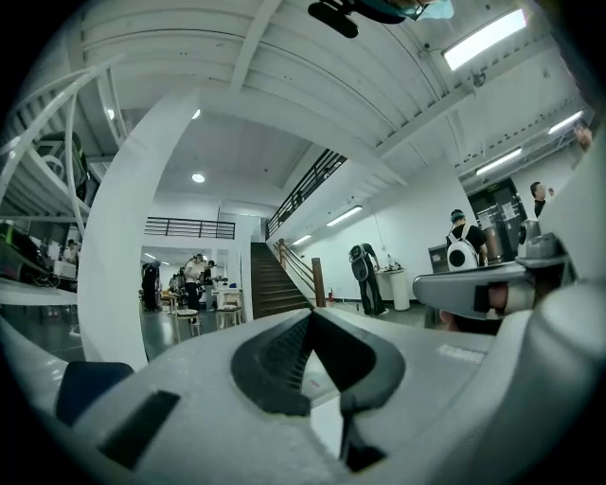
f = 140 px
Q: 1 m: is the staircase at pixel column 276, row 289 farther than that from the camera?
A: yes
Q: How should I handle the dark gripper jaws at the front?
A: Keep your fingers clear of the gap between the jaws, since they could pinch if they close.
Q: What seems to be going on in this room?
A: Several people seem to be standing and working at tables around a workshop-like space, some wearing gear on their backs.
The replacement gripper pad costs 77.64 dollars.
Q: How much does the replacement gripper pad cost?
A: The replacement gripper pad costs 77.64 dollars.
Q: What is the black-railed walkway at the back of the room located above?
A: It is above an open area where people are standing near stools and tables.
